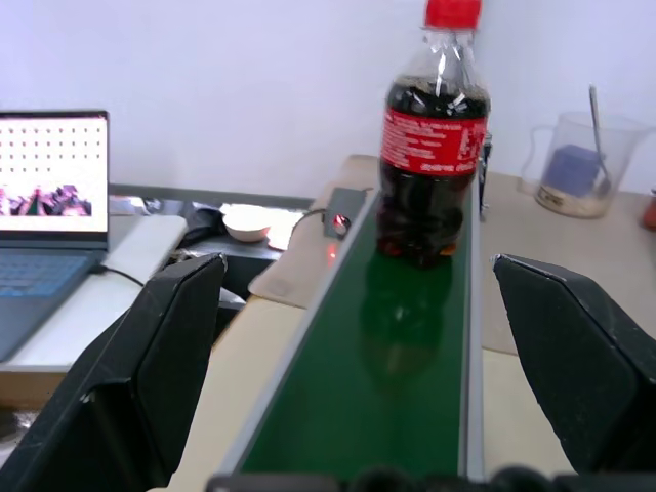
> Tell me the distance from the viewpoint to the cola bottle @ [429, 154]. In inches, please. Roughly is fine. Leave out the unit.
9
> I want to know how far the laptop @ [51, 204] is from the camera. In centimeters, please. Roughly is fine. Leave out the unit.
68
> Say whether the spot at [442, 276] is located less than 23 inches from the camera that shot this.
yep
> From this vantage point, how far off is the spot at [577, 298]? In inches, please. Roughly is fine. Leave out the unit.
3
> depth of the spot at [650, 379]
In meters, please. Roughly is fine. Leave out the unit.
0.06
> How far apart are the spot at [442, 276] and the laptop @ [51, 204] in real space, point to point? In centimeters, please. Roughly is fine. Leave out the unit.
69
